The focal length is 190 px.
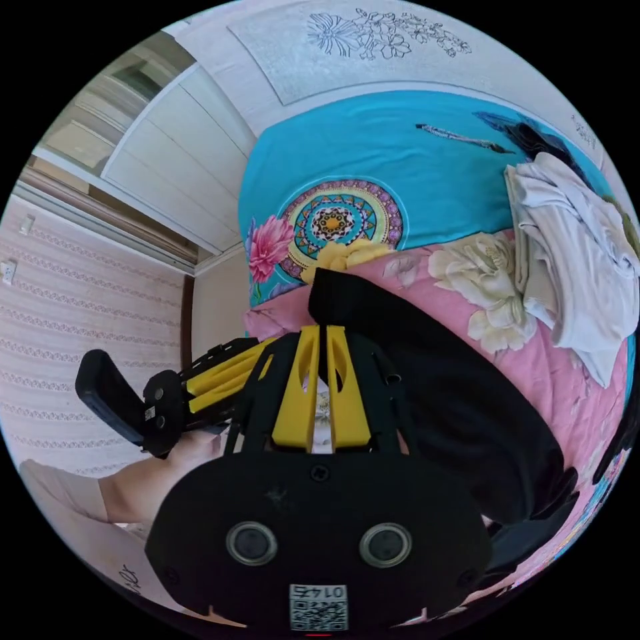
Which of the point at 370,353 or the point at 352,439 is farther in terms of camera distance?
the point at 370,353

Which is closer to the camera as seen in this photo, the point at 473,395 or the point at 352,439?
the point at 352,439

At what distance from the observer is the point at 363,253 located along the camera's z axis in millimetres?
223

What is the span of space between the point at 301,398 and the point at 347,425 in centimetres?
2.1

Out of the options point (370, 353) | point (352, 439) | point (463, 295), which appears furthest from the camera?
point (463, 295)

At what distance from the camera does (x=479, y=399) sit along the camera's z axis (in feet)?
0.462

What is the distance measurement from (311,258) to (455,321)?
0.200 meters

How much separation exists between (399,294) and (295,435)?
0.181 m

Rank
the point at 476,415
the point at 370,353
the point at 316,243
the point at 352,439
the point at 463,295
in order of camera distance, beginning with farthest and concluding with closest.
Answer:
1. the point at 316,243
2. the point at 463,295
3. the point at 476,415
4. the point at 370,353
5. the point at 352,439

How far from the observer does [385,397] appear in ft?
0.236

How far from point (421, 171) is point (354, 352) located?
0.314 meters

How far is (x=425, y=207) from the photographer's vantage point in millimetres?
203

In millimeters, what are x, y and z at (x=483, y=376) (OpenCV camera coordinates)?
(165, 49, 144)

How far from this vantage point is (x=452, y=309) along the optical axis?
6.70 inches

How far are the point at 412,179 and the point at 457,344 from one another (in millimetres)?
247

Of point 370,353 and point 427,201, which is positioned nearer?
point 370,353

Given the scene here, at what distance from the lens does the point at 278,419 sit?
6.5 centimetres

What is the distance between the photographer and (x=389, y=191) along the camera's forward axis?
22.3 centimetres

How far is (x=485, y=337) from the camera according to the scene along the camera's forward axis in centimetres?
15.1

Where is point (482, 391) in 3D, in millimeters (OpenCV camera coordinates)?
(164, 64, 141)

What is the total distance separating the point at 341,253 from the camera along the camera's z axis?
0.772 ft

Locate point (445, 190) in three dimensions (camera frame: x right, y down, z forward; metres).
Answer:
(0.182, -0.201, 0.193)

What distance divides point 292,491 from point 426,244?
0.849 feet
